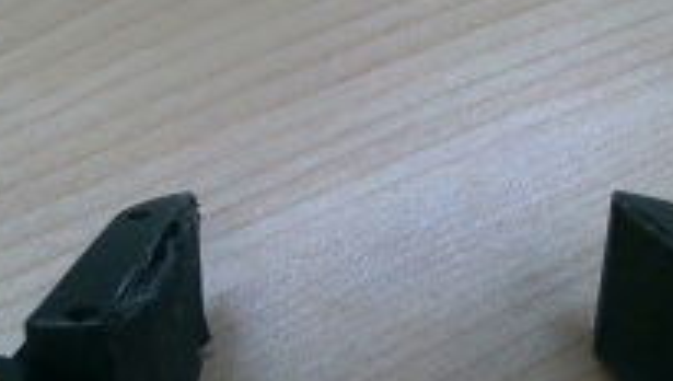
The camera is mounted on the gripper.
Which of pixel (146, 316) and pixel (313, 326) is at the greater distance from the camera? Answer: I think pixel (313, 326).
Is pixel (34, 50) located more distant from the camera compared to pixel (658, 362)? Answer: Yes.
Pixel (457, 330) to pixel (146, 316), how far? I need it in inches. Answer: Close to 2.1 inches.
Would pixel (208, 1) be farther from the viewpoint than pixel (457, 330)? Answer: Yes.
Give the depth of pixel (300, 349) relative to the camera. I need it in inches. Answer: Looks like 4.2 inches.
